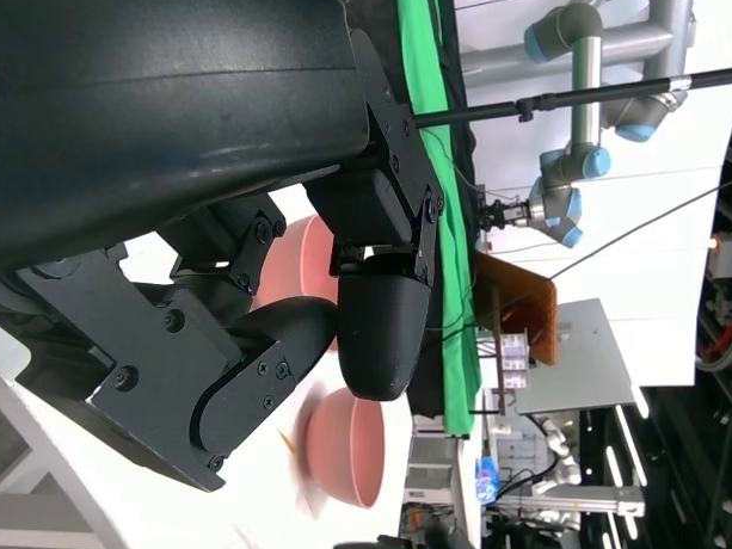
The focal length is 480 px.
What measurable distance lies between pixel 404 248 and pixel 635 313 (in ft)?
8.32

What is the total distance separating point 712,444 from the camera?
11.017ft

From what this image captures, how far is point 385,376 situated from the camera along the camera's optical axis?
0.13m

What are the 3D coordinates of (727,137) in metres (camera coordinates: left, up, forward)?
(-1.427, 0.541, 1.813)

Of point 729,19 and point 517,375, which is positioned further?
point 729,19

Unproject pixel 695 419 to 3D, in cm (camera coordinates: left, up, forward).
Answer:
(-250.9, -110.6, 351.0)

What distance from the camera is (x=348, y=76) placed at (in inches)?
3.80

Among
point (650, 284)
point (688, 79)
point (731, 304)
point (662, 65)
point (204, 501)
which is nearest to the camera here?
point (204, 501)

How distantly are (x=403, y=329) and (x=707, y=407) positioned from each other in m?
4.35

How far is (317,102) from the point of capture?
90 mm

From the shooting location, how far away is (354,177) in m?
0.12

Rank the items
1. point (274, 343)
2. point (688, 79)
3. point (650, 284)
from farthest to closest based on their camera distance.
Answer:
point (650, 284)
point (688, 79)
point (274, 343)

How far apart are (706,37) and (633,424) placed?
3.45 metres

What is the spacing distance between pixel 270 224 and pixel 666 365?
9.322 feet

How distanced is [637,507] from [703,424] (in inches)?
63.27

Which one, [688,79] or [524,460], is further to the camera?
[524,460]

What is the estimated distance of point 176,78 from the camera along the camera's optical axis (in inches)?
2.66

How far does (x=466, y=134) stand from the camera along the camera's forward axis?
135.8cm

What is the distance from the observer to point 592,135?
1213 millimetres

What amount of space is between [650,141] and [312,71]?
2.19 metres

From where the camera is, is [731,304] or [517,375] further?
[731,304]

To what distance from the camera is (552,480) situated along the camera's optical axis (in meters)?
2.53

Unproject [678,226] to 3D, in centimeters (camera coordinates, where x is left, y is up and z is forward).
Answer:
(-136.1, 21.1, 201.0)
